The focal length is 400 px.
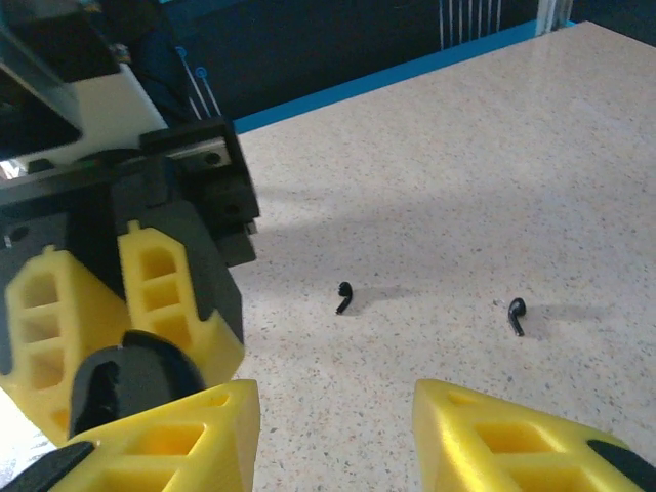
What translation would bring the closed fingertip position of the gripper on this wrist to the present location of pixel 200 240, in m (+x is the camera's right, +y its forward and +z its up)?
(-0.042, 0.032, 0.038)

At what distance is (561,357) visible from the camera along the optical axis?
314 mm

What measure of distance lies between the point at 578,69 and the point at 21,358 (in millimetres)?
725

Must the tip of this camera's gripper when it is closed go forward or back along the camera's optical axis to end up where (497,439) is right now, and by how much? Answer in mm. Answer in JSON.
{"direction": "back", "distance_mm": 22}

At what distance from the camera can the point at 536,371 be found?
310mm

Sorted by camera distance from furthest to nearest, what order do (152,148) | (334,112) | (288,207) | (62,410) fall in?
(334,112), (288,207), (152,148), (62,410)

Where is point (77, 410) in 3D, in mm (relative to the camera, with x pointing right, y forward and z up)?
(-67, 105, -43)

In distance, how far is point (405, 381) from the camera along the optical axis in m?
0.328

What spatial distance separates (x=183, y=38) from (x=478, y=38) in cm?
53.2

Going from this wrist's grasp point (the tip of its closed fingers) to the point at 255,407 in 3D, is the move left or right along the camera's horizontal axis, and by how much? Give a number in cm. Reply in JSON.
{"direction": "left", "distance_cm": 1.8}

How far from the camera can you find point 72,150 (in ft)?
0.462

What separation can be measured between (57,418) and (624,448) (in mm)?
131

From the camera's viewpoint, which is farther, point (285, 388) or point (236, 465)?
point (285, 388)

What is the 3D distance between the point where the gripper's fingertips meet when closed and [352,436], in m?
0.242

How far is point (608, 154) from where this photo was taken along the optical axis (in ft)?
1.490

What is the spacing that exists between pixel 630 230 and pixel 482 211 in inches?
5.37

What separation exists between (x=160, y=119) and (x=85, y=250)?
5.3 cm

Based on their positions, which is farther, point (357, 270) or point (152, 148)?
point (357, 270)

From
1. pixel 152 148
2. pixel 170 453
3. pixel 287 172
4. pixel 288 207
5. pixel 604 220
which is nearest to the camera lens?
pixel 170 453

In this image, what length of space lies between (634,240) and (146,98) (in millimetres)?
422

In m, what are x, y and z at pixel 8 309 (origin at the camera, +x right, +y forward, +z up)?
(-0.095, 0.118, -0.017)

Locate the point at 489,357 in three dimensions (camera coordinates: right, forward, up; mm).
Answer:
(131, 327, -88)

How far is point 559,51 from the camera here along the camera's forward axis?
0.634 metres

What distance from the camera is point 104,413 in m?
0.107

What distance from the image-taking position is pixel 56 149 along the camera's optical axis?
0.139 meters

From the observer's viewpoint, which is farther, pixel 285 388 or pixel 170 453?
pixel 285 388

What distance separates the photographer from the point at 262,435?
32.4 centimetres
